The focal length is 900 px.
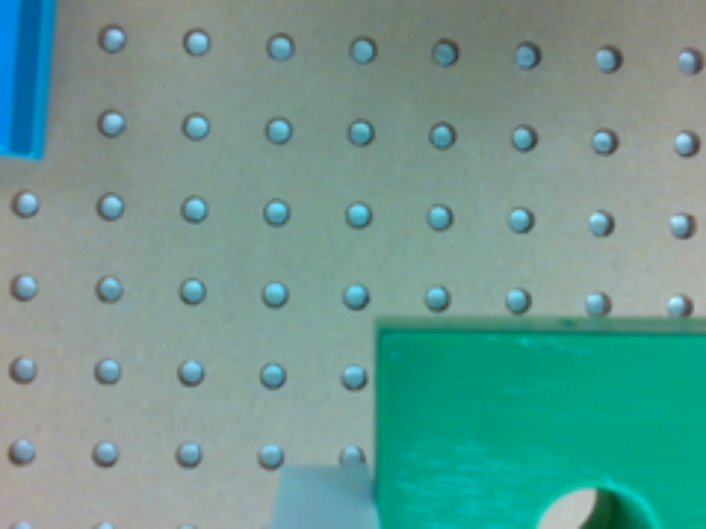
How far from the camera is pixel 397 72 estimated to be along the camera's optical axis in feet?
0.91

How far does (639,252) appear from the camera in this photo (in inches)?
11.15

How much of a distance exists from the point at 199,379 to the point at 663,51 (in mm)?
176

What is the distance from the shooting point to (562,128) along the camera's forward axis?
28.1cm

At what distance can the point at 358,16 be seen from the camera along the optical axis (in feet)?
0.91

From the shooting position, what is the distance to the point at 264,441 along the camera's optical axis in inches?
11.12

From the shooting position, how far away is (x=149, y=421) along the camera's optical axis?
28.1cm

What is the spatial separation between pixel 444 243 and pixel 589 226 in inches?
1.79

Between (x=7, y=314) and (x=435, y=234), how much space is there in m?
0.13

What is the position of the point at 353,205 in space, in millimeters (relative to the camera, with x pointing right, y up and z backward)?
(0, 18, -280)

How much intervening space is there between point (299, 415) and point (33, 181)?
10.8 cm

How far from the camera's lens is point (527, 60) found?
0.925ft

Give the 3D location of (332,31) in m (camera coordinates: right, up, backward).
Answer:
(-0.006, 0.071, -0.277)

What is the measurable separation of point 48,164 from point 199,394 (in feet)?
0.28

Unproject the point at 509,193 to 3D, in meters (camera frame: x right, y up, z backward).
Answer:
(0.049, 0.022, -0.281)

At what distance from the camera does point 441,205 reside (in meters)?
0.28

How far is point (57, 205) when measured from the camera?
277 millimetres

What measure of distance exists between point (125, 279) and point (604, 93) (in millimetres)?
158
